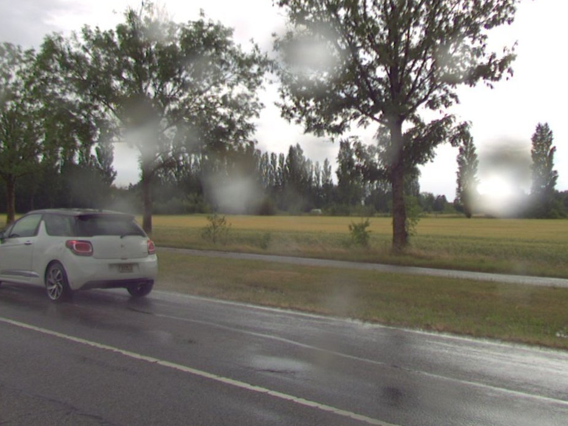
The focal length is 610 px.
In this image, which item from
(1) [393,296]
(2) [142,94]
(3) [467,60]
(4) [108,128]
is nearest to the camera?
(1) [393,296]

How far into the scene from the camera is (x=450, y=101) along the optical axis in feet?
65.0

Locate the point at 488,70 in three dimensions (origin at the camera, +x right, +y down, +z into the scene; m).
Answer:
(6.02, -4.07, 17.74)

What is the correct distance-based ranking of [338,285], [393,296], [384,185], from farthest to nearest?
1. [384,185]
2. [338,285]
3. [393,296]

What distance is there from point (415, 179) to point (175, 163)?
1501cm

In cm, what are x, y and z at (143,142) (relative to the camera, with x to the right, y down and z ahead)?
(-652, -318, 2807)

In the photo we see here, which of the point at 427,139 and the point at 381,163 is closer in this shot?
the point at 427,139

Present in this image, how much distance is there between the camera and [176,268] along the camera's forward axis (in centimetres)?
895

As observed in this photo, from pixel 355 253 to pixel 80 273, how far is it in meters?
13.5

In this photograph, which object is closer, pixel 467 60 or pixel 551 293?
pixel 551 293

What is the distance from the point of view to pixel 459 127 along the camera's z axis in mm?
19573

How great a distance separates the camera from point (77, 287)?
8885mm

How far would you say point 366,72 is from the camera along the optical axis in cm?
1808

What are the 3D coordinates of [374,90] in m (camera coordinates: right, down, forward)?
(2.84, -3.72, 18.80)

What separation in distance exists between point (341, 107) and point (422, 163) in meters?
3.16

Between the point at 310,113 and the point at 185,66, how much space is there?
943 cm

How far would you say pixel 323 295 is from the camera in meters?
11.7

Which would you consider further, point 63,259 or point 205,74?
point 205,74

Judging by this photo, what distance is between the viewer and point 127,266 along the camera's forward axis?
8.44 metres

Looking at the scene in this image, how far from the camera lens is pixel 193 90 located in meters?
30.1

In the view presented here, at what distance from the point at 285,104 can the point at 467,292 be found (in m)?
8.68

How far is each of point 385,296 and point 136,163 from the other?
66.2ft

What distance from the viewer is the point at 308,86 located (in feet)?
70.5
